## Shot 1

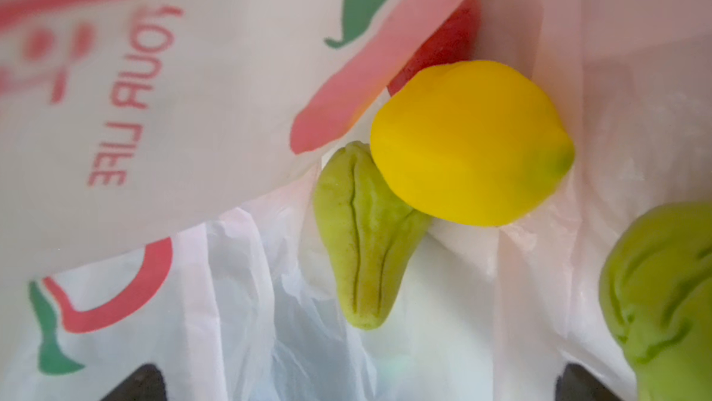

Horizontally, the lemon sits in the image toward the right.
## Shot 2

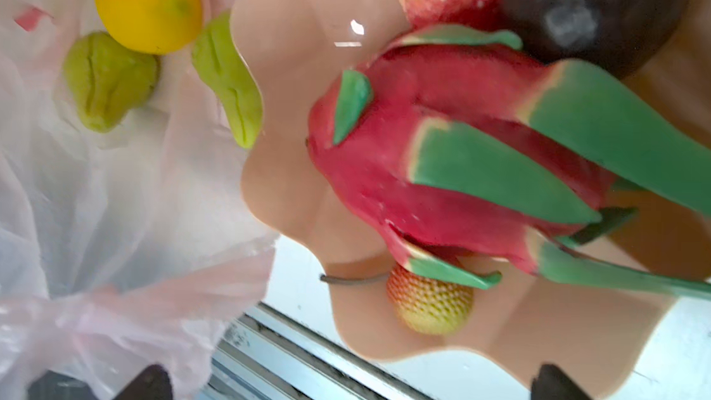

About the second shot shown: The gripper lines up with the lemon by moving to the left.
